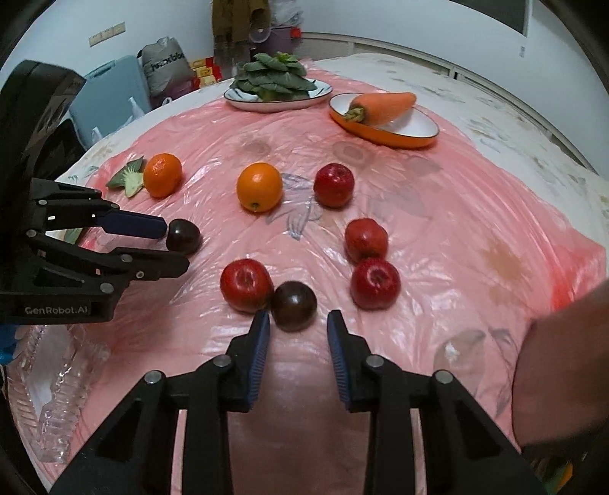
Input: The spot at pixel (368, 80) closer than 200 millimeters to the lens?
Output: no
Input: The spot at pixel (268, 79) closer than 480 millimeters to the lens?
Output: yes
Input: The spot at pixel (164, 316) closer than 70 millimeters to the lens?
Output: no
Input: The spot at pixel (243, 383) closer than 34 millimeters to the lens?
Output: no
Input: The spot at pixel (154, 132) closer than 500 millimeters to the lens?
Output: yes
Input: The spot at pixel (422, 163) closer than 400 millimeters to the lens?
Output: yes
